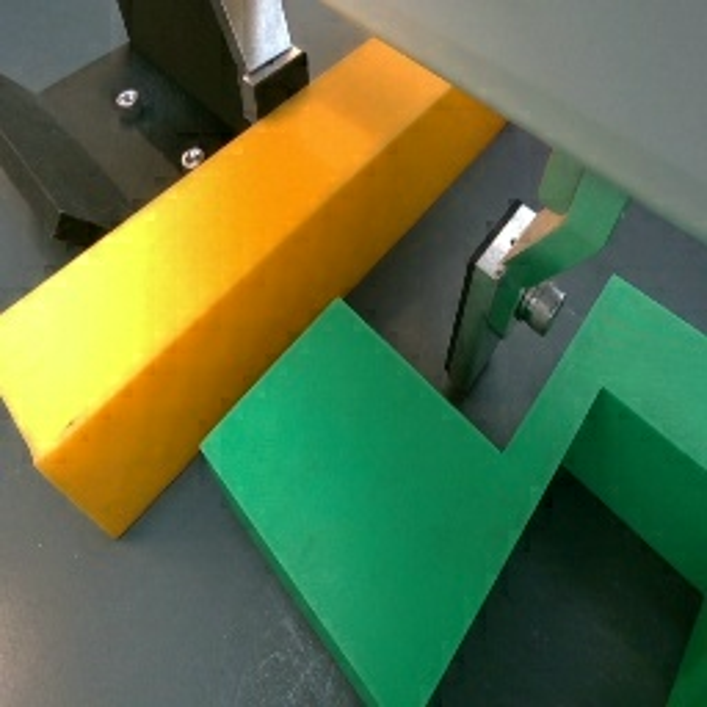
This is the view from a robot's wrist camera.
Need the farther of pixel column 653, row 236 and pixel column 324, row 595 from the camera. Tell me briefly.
That's pixel column 653, row 236.

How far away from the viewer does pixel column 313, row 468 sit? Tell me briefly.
Maybe 9.4 cm.

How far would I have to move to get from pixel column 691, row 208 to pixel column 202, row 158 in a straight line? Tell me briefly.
16.1 cm

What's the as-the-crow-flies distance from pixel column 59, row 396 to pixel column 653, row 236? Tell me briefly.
It's about 19.8 cm.

